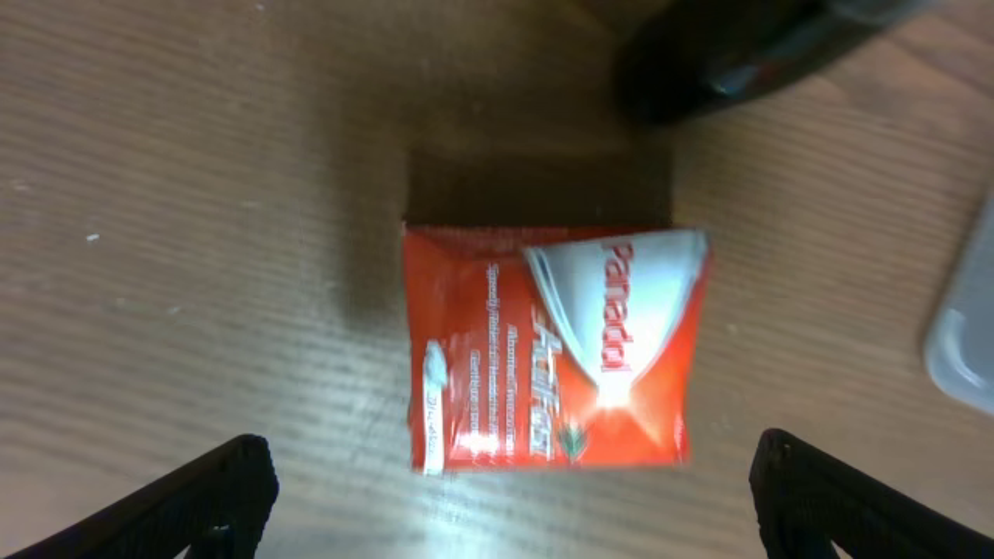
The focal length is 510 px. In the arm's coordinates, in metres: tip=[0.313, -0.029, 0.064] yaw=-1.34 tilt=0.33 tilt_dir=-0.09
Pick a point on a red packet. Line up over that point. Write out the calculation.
Red packet: pixel (553, 311)
Going straight down, the gripper lands at: (480, 381)
Gap right in the picture: about 0.019 m
Gap up in the picture: about 0.020 m
Picture right, in the arm's axes = (cos(yaw), sin(yaw)) = (cos(-1.34), sin(-1.34)) = (0.229, -0.973)
Picture up, in the arm's axes = (-sin(yaw), cos(yaw)) = (0.973, 0.229)
Move = gap right * picture right + gap up * picture up = 0.019 * (0.229, -0.973) + 0.020 * (0.973, 0.229) = (0.024, -0.014) m
Goal = tip + move = (0.313, -0.029) + (0.024, -0.014) = (0.337, -0.043) m
Length of the move = sqrt(0.024^2 + (-0.014)^2) = 0.028 m
Already lined up (within 0.02 m)? 0.028 >= 0.02, so no
